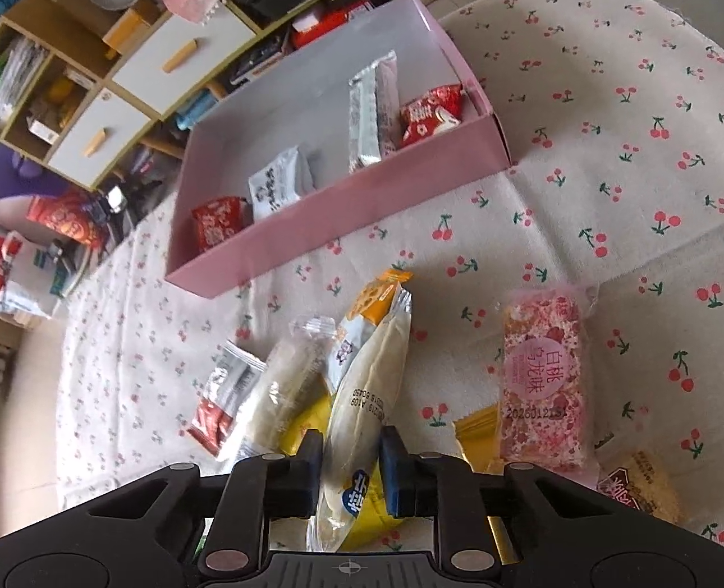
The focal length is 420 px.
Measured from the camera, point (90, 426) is three hundred seventy-five millimetres away.
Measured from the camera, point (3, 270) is one thousand two hundred eighty-one millimetres away.
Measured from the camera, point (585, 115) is two hundred fifteen millimetres away.
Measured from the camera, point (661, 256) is one hundred sixty-five millimetres away.
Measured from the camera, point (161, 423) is three hundred two millimetres away.
